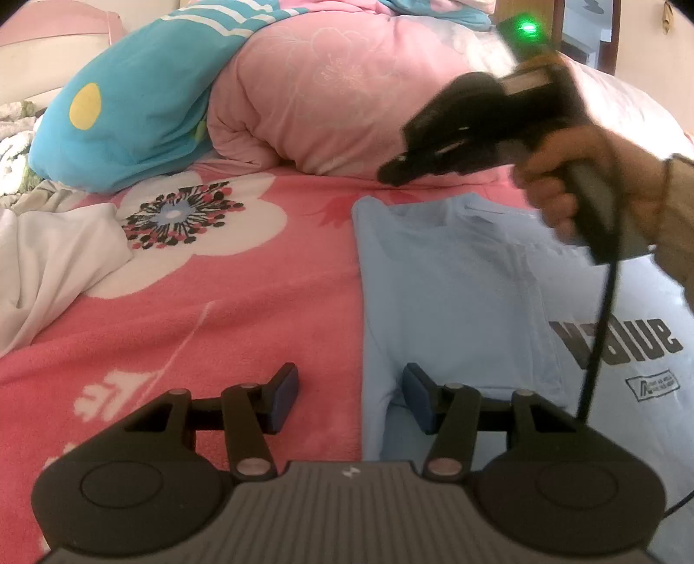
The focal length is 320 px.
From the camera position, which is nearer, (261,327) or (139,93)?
(261,327)

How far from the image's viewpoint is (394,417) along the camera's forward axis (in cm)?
13.5

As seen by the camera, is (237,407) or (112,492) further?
(237,407)

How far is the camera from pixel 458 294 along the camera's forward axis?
0.693 feet

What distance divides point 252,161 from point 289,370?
1.015 ft

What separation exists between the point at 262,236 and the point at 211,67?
7.67 inches

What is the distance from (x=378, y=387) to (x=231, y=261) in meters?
0.151

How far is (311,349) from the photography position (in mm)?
170

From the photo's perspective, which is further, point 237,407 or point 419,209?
point 419,209

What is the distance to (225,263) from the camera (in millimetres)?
231

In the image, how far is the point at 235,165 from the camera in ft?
1.152

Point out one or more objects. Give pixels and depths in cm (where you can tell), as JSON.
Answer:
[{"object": "beige sleeve", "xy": [681, 226]}, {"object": "black cable", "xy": [601, 330]}, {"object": "light blue folded cotton T-shirt", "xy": [442, 274], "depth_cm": 22.8}, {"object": "crumpled white cloth garment", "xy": [52, 256]}]

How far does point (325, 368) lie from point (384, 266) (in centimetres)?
9.6

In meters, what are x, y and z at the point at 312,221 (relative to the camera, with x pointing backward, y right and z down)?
(-0.294, -0.034, -0.070)

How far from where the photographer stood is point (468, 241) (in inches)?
10.71

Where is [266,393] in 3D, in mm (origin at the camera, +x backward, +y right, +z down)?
(-106, -28, 33)

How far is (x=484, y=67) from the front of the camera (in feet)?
1.003

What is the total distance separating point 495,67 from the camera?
0.307m
